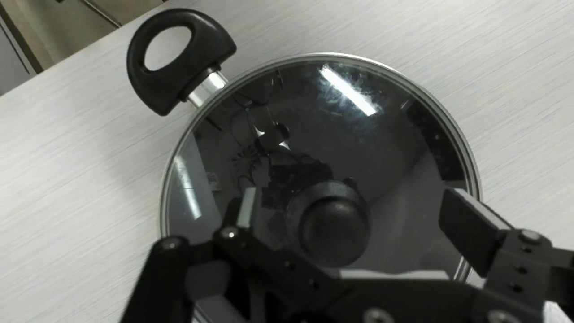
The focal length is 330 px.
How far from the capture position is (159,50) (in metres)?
0.348

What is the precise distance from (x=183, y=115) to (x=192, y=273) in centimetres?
27.5

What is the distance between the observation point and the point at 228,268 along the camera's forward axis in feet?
0.362

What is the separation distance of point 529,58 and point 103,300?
53.3 centimetres

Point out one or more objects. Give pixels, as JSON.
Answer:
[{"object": "black knob", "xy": [334, 233]}]

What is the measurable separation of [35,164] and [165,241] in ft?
1.098

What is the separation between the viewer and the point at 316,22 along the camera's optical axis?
13.80 inches

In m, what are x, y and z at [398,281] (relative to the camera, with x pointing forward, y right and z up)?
(0.096, 0.032, -0.034)

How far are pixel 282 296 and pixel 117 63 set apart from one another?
1.138 ft

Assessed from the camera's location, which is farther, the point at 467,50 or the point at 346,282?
the point at 467,50

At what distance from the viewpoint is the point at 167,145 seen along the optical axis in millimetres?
353

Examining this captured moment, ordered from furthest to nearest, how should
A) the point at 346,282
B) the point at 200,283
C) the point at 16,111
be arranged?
the point at 16,111
the point at 200,283
the point at 346,282

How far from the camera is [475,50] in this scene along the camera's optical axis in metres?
0.358

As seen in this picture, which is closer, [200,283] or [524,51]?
[200,283]

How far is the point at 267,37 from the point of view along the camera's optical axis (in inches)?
13.77

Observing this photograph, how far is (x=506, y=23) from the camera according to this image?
35.7 cm

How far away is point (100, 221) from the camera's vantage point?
355 millimetres

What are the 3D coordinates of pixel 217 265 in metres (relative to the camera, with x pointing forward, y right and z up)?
(0.110, -0.024, -0.034)
